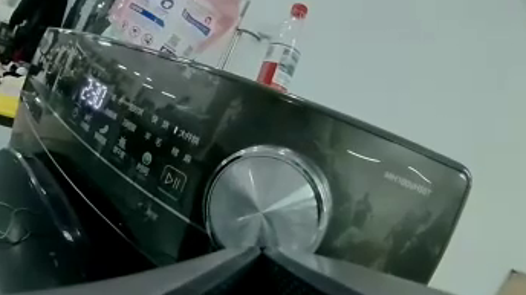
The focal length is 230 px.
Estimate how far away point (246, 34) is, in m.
0.996
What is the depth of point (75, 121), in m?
0.178
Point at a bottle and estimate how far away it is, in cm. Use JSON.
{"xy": [282, 58], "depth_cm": 40.4}
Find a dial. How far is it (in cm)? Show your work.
Location: (268, 197)
Edges: (207, 193), (329, 201)
Size in the image = √((329 − 207)² + (201 − 193)²) = 122 px
Real size ≈ 6.3 cm
Depth = focal length × real size ÷ size in the image = 230 × 6.3 ÷ 122 = 11.9 cm
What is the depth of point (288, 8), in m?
0.964
